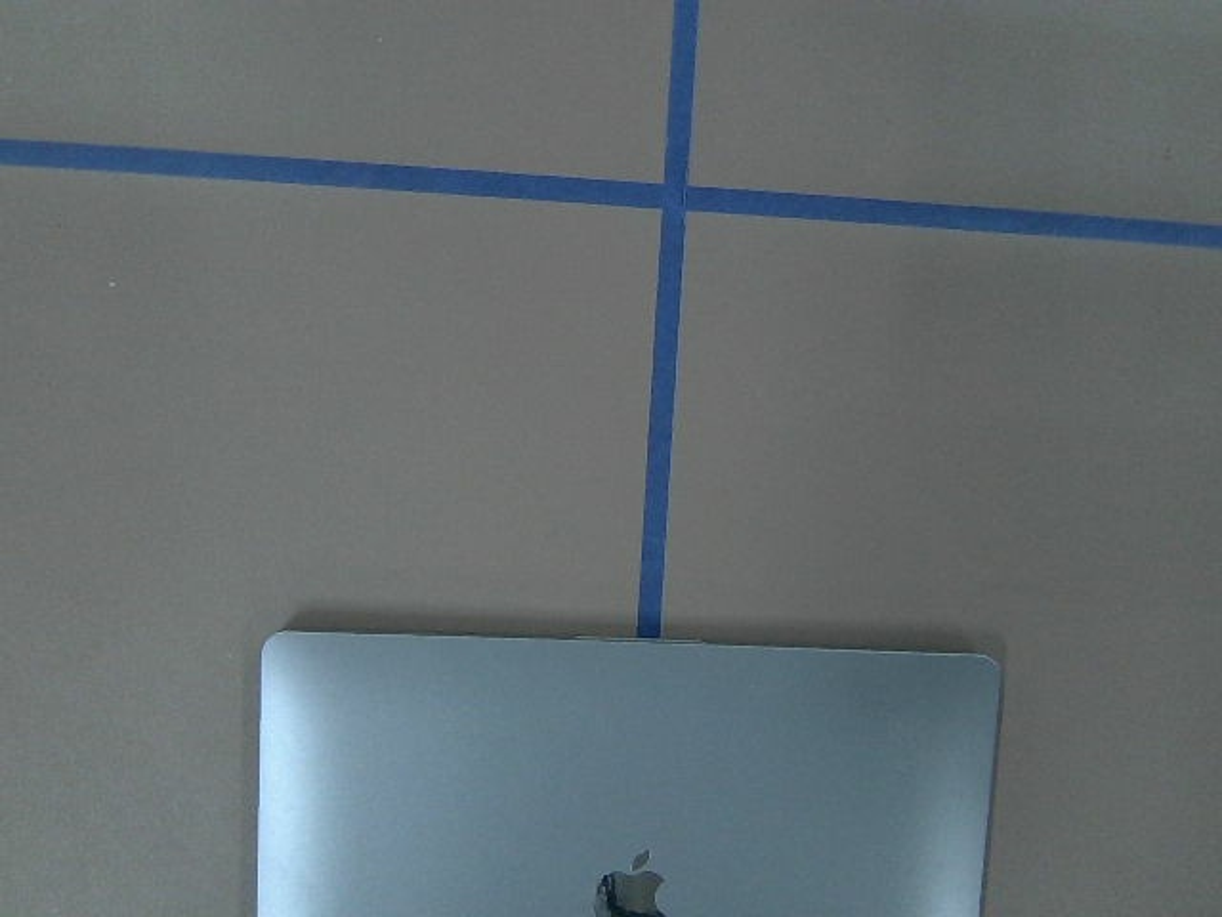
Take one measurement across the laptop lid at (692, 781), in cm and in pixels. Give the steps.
True span ≈ 29.6 cm
Edge pixels: (259, 774), (989, 787)
Span in the image = √((989 - 259)² + (787 - 774)²) = 730 px
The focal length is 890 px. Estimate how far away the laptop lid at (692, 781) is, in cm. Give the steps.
Depth = focal length × true span / span in the image = 890 × 29.6 / 730 = 36.1 cm
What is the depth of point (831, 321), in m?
0.36
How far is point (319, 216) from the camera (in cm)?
34.6
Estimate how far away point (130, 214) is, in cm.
34.2
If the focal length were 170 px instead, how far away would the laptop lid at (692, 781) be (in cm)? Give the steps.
Depth = focal length × true span / span in the image = 170 × 29.6 / 730 = 6.9 cm
